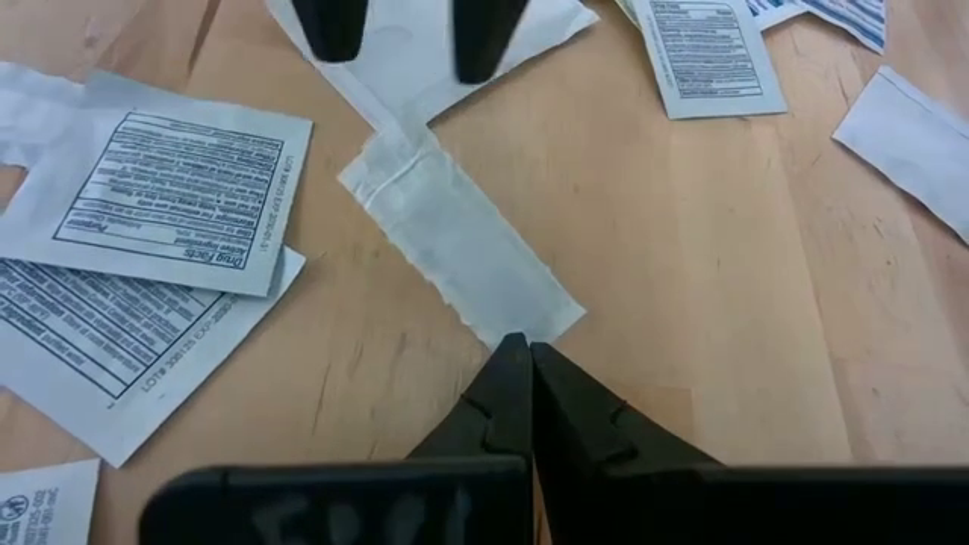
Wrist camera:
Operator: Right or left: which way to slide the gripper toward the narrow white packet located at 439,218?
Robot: left
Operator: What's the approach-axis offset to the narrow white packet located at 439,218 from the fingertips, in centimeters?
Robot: 2.0
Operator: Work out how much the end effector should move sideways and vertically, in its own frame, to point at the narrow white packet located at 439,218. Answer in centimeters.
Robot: left 2.2 and up 2.8
